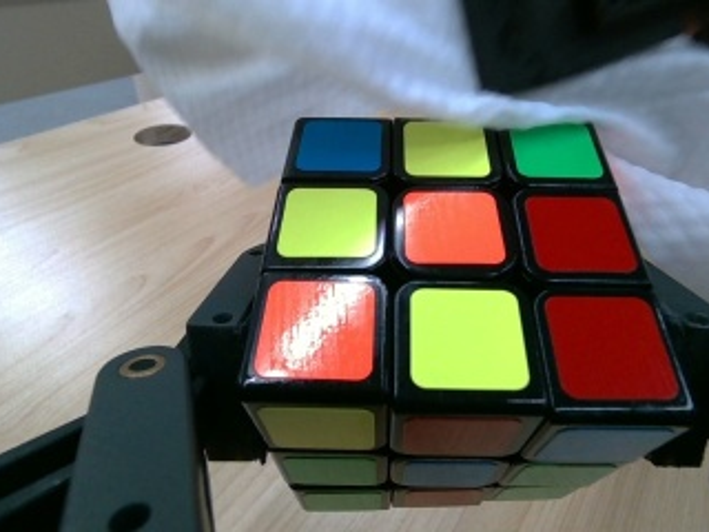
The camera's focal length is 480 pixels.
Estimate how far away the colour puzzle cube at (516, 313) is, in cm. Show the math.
Physical span ≈ 5.9 cm
Edges: (253, 313), (659, 313)
Apparent span = 659 - 253 = 406 px
Depth = focal length * physical span / apparent span = 480 * 5.9 / 406 = 7.0 cm
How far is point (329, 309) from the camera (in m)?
0.070
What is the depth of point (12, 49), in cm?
127.2
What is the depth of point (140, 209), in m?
0.333
